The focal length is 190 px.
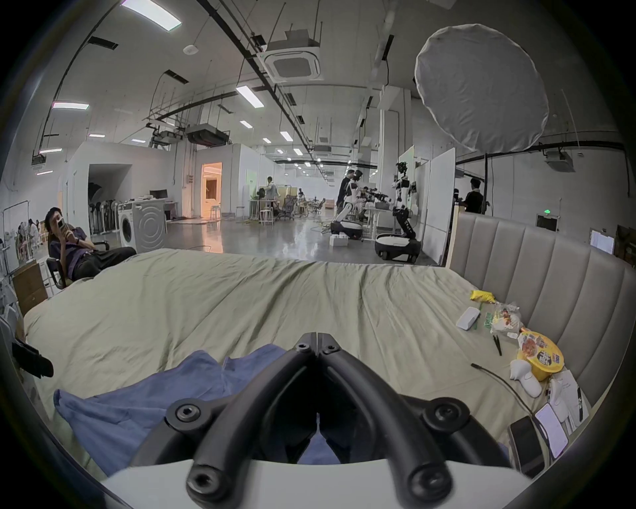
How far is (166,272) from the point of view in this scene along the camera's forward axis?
0.687m

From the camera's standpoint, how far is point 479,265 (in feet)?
2.251

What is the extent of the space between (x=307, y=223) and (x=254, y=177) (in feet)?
10.908

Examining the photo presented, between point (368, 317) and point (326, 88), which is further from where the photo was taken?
point (326, 88)

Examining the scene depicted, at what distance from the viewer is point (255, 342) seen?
1.282 feet

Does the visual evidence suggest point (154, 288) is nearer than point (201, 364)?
No

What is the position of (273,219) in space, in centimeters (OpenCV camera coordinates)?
(-145.8, -112.9, 591.2)

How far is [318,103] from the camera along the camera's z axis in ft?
18.066

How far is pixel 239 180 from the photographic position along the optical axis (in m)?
6.263

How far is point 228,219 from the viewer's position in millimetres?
6222

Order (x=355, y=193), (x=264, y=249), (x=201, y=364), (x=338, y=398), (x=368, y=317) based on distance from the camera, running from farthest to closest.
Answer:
(x=355, y=193) → (x=264, y=249) → (x=368, y=317) → (x=201, y=364) → (x=338, y=398)

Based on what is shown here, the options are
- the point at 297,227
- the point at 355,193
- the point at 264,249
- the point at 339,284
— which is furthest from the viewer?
the point at 297,227

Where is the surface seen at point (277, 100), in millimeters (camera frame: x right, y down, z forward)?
(-1097, -4149, 3880)

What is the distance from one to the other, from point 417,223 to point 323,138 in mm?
5905

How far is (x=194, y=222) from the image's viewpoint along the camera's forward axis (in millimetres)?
5486

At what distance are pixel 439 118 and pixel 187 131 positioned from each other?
24.569 feet

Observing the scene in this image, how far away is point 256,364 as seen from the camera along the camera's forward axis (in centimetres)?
32.6

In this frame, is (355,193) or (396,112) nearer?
(355,193)

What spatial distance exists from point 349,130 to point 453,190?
625.9 cm

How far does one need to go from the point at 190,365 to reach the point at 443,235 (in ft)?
9.745

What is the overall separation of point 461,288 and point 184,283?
1.210 metres

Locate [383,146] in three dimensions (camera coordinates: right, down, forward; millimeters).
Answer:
(2058, -3439, 5112)

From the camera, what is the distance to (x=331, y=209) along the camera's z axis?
672.7 cm
